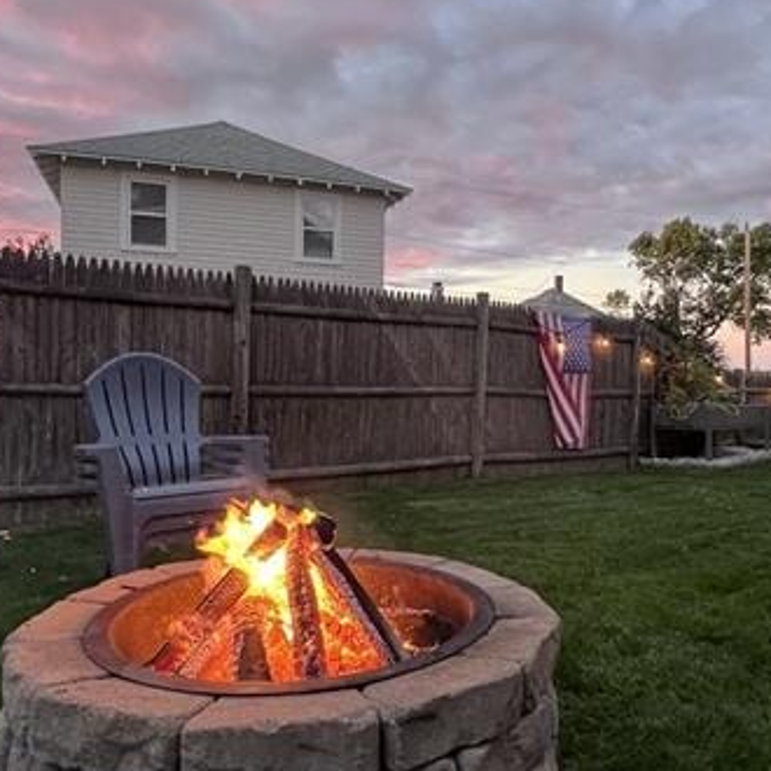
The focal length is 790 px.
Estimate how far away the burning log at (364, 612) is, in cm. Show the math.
Edge pixels: (327, 546), (401, 662)
Physical span: about 35.7 cm
Span in the image = sqrt((401 - 327)^2 + (662 - 546)^2) = 138 px
Distance = focal length * physical span / span in the image = 790 * 35.7 / 138 = 204.4 cm
